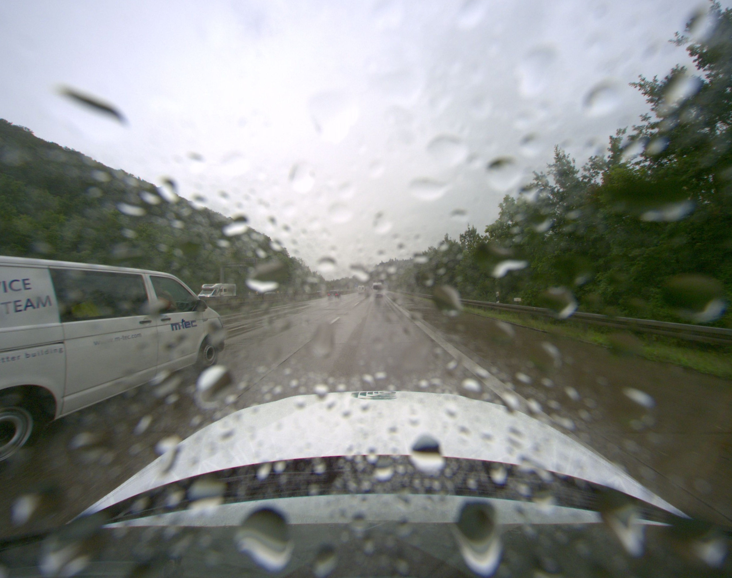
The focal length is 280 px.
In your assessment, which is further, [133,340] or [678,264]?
[678,264]

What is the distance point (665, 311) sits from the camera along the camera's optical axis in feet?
28.3

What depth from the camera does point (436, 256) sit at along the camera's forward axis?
46.5 metres

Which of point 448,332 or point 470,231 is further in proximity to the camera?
point 470,231

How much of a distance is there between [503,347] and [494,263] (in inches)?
849

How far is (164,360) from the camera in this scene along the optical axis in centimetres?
412

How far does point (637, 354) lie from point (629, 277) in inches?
299

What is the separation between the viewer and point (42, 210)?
37.7 m

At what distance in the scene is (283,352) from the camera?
669cm

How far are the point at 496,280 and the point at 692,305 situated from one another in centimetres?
1536

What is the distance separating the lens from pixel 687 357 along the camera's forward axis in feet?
16.7

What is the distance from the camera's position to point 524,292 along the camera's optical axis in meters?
18.0

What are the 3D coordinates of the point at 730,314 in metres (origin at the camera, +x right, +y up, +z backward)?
(10.03, -0.70, -7.48)

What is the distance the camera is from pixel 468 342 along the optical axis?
750cm

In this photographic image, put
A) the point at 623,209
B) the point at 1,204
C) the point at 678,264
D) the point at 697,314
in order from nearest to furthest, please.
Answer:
the point at 697,314 → the point at 678,264 → the point at 623,209 → the point at 1,204

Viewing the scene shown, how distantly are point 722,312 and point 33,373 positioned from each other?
47.5ft

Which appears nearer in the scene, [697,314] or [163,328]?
[163,328]

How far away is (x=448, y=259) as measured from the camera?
119 ft

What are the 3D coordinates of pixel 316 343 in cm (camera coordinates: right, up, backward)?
(-139, -152, -784)

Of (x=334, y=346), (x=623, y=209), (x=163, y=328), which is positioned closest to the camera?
(x=163, y=328)

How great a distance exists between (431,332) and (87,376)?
8.29m

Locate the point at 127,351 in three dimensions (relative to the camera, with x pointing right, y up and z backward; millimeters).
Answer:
(-3071, -791, -3627)

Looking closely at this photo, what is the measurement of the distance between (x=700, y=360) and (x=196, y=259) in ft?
228
